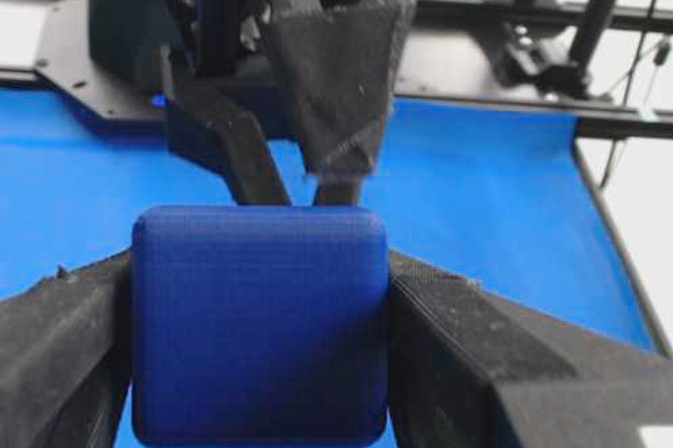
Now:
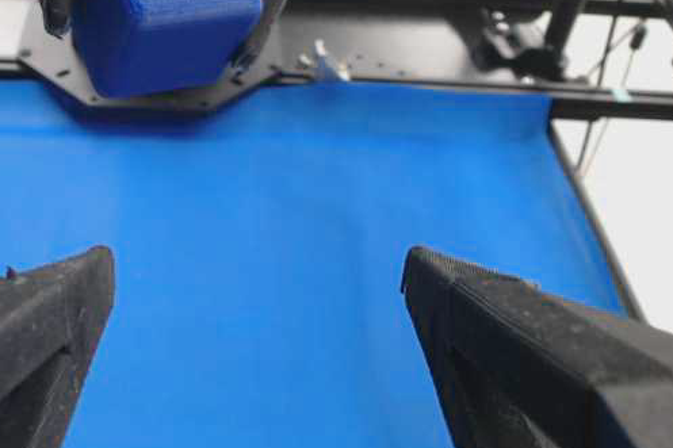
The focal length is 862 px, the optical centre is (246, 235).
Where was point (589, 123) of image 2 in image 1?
[613, 143]
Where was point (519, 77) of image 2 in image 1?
[542, 94]
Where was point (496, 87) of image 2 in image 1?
[518, 104]
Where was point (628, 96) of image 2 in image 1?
[654, 116]
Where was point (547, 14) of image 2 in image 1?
[571, 29]
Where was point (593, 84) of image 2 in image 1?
[618, 102]
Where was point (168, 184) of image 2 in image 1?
[183, 200]
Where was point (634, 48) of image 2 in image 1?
[657, 63]
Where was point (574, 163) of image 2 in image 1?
[598, 183]
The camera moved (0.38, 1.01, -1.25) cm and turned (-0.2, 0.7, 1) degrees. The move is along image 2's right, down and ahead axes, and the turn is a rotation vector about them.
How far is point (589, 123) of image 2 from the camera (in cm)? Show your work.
Match in image 1: (613, 143)
Lens distortion: small
Without the rotation = (613, 143) rotated by (0.2, -0.7, -1) degrees = (599, 134)
Disparity in y = 134 − 123 = 11 px
Pixels from centre = 134 − 235 = -101 px
Depth = (focal length × move down − pixels from centre × move ahead) / disparity = (862 × 1.01 − (-101) × (-1.25)) / 11 = (870.62 − 126.25) / 11 = 744.37 / 11 = 67.7 cm
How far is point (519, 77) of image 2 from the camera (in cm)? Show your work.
Match in image 1: (542, 94)
Lens distortion: small
Without the rotation = (542, 94) rotated by (0.2, -0.7, -1) degrees = (528, 86)
Disparity in x = 528 − 519 = 9 px, too small to triangulate
Depth by eye ≈ 72.7 cm
